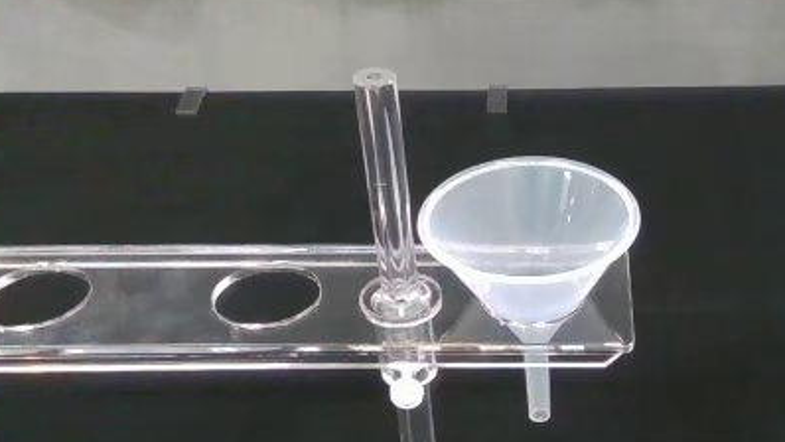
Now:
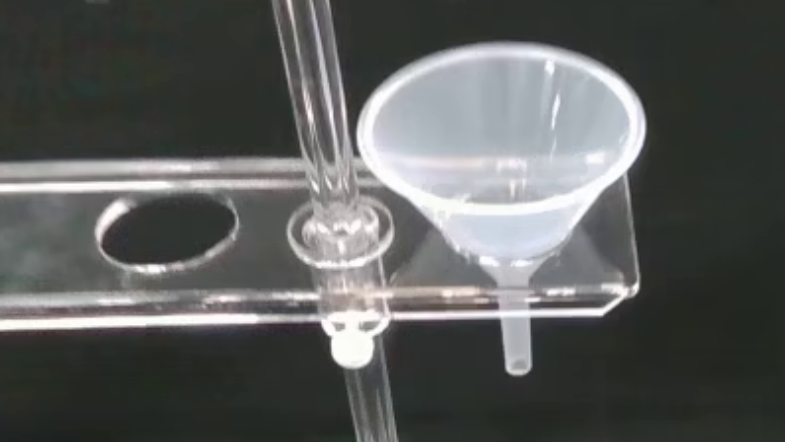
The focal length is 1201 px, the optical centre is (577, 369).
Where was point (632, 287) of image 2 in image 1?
[628, 345]
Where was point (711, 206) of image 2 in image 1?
[714, 297]
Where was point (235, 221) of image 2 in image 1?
[319, 292]
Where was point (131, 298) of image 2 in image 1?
[238, 348]
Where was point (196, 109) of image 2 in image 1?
[272, 209]
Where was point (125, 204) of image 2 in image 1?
[233, 278]
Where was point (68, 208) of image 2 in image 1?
[189, 279]
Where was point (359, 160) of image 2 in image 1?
[419, 246]
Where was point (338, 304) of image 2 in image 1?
[396, 356]
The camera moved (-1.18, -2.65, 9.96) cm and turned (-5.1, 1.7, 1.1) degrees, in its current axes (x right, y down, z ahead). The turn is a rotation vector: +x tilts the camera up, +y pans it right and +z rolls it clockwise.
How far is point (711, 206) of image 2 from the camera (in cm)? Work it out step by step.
Match in image 1: (714, 297)
Lens distortion: small
Corrected for the turn = (714, 297) rotated by (5.1, -1.7, -1.1) degrees = (677, 187)
Parallax in x = 677 - 711 = -34 px
Pixels from centre = 677 - 577 = 100 px
Depth = (focal length · move right - pixels from centre · move ahead) / parallax = (1201 · (-1.18) - 100 · 9.96) / (-34) = (-1417.18 - 996) / (-34) = -2413.18 / (-34) = 71.0 cm
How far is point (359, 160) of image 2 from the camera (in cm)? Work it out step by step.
Match in image 1: (419, 246)
Lens distortion: small
Corrected for the turn = (419, 246) rotated by (5.1, -1.7, -1.1) degrees = (377, 139)
Parallax in y = 139 - 160 = -21 px
Pixels from centre = 139 - 369 = -230 px
Depth = (focal length · move down - pixels from centre · move ahead) / parallax = (1201 · (-2.65) - (-230) · 9.96) / (-21) = (-3182.65 - (-2290.8)) / (-21) = -891.85 / (-21) = 42.5 cm
